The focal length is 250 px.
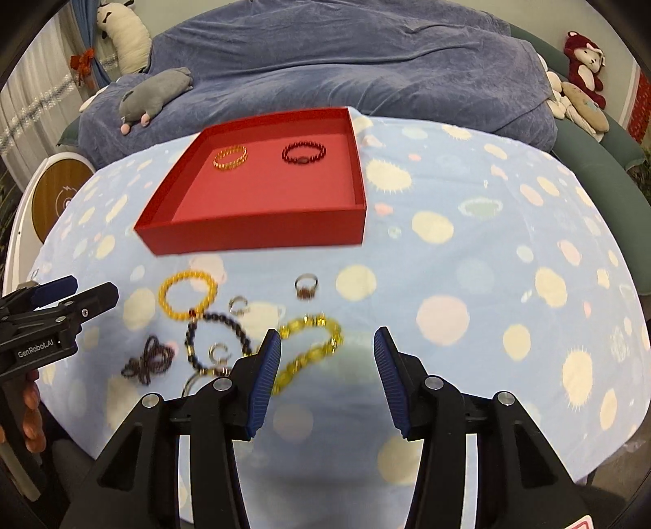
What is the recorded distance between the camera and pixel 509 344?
0.174 m

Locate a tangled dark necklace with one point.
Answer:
[148, 360]

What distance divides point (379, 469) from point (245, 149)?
428 mm

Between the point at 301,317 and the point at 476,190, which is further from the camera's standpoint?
the point at 476,190

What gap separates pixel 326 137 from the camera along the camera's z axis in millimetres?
360

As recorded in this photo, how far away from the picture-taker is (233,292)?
0.220 metres

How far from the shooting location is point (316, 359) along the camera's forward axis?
0.604 feet

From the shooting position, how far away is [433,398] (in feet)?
0.225

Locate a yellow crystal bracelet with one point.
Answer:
(311, 349)

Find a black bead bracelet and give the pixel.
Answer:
(215,341)

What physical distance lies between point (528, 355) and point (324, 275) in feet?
0.678

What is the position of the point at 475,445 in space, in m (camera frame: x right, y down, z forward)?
(0.113, 0.130, 0.133)

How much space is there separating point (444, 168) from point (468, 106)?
2.212 ft

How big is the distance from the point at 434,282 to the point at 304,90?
826 millimetres

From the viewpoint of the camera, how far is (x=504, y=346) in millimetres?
173

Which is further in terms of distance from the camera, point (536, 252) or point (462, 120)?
point (462, 120)

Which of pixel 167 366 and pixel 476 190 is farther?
pixel 476 190

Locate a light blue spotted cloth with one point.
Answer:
(488, 244)

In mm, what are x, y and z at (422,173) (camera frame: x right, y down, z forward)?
(129, -135, 302)

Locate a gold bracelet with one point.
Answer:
(230,157)

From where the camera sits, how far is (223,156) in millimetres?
356

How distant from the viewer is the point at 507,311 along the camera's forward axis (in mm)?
190

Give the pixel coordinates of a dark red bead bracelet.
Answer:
(305, 153)
